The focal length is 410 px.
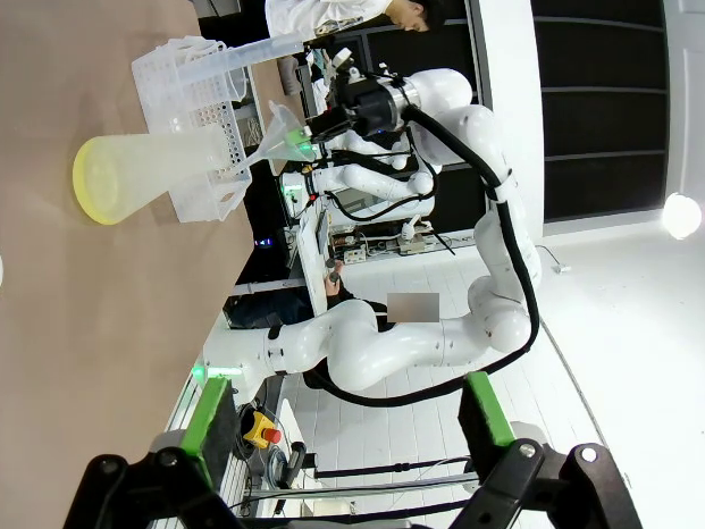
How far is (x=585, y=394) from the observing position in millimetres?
2594

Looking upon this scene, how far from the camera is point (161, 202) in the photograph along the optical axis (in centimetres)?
55.8

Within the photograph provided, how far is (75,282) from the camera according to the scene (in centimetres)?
35.3

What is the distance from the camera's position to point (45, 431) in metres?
0.268

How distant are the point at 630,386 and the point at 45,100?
344.0 cm

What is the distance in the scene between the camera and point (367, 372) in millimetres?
792

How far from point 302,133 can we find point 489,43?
3.782 m

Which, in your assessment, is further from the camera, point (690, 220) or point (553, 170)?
point (553, 170)

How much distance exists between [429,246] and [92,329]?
15.105 ft

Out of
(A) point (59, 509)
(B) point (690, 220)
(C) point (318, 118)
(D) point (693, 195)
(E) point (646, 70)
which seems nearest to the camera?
(A) point (59, 509)

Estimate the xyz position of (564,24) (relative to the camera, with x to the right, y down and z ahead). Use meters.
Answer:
(2.209, -2.503, 3.364)

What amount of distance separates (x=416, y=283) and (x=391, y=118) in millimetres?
3776

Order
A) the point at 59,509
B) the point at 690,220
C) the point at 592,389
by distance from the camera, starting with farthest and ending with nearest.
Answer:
the point at 592,389 → the point at 690,220 → the point at 59,509

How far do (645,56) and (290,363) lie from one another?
16.693 feet

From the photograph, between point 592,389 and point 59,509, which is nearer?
point 59,509

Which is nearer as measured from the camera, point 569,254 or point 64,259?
point 64,259

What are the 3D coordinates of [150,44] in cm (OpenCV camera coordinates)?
(-32.4, -35.5, 54.1)

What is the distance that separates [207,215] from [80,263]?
25.2 centimetres

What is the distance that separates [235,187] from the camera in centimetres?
72.8

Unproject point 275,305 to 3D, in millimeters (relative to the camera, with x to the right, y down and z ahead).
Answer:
(-486, 260, 2550)

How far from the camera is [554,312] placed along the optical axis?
343.3 cm

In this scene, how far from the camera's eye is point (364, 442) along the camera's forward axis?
2.745m

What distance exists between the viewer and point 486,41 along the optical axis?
3494mm
